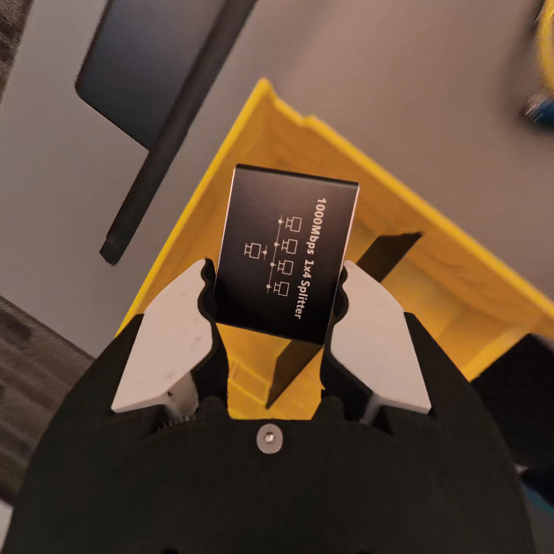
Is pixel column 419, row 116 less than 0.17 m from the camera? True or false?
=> False.
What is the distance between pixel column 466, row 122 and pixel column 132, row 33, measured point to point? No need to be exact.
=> 0.32 m.
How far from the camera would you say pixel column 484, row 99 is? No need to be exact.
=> 0.21 m.
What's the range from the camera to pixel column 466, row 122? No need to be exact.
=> 0.22 m.
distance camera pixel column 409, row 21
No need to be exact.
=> 0.20 m.
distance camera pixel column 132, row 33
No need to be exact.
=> 0.22 m.
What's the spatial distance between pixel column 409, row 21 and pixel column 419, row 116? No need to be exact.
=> 0.07 m.
